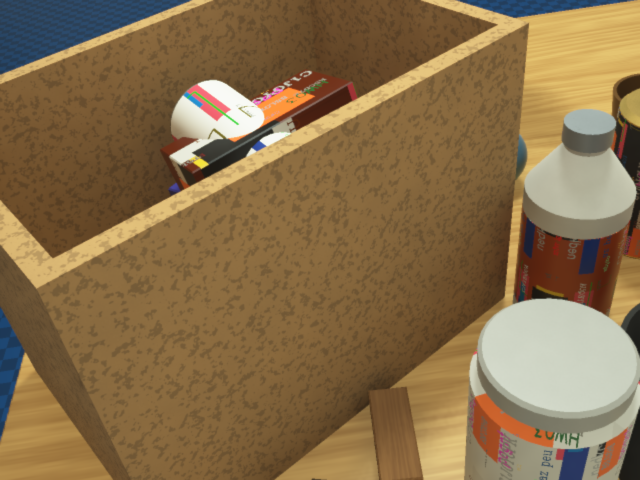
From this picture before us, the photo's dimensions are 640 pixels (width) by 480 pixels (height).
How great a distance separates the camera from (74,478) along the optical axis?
46.3 centimetres

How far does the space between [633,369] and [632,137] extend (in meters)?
0.238

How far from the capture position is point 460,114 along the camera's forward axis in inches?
15.88

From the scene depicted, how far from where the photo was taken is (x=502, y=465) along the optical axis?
1.139ft

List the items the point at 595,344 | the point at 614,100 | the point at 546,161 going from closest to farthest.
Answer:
1. the point at 595,344
2. the point at 546,161
3. the point at 614,100

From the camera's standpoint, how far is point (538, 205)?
17.82 inches

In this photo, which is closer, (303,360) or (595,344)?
(595,344)

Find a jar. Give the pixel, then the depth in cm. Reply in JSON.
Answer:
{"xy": [551, 394], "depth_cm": 31.8}

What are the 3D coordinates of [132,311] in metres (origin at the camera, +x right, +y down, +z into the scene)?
(-0.081, 0.031, 0.310)

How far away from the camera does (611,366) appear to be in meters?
0.326

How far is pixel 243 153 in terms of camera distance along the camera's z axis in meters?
0.423

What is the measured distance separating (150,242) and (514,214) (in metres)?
0.403

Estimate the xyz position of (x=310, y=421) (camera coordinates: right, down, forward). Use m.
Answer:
(-0.006, 0.113, 0.445)

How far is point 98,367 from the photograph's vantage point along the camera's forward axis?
31.2 centimetres

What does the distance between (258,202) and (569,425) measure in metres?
0.170

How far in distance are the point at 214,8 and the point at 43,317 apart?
26.8cm

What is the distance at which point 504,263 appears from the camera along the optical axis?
522mm

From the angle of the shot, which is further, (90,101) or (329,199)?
(90,101)
